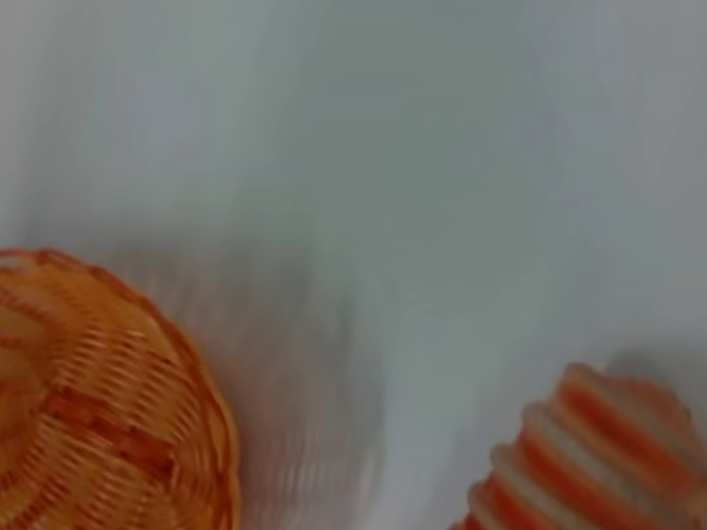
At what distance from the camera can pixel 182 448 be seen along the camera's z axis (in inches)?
14.57

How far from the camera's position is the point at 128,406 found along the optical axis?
386 mm

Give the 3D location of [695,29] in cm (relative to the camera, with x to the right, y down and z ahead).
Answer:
(10.9, -7.5, 30.9)

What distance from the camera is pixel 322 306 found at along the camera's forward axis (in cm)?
36.1

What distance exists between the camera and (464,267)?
13.17 inches

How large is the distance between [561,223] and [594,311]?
3.2 cm

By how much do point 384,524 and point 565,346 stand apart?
0.09m

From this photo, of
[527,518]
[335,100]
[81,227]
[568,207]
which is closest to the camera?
[527,518]

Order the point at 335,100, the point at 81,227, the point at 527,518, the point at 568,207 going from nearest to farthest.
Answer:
the point at 527,518, the point at 568,207, the point at 335,100, the point at 81,227

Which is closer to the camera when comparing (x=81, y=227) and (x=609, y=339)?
(x=609, y=339)

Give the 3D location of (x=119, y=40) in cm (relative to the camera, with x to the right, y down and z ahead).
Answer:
(-11.0, -10.5, 44.4)

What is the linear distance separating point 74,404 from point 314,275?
12.1 centimetres

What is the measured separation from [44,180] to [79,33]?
0.07 m

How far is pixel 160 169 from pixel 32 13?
0.433ft

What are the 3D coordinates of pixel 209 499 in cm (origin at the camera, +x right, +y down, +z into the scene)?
(-5.3, 8.7, 35.5)

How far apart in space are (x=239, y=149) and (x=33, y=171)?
124 mm

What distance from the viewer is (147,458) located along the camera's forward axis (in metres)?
0.38

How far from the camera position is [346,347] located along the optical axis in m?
0.35

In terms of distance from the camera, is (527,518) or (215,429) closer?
(527,518)

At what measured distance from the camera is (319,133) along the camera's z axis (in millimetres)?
377

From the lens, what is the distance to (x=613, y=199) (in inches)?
12.29

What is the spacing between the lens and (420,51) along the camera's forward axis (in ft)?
1.18
